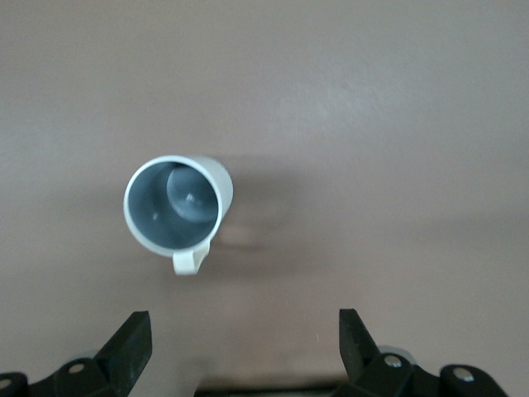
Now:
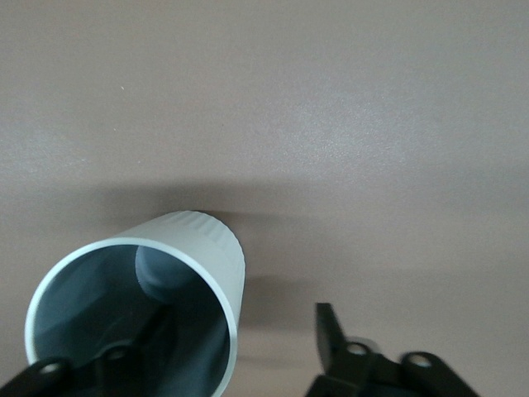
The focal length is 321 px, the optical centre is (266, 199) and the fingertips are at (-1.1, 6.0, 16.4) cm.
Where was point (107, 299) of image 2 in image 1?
[152, 201]
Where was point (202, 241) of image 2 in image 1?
[204, 158]
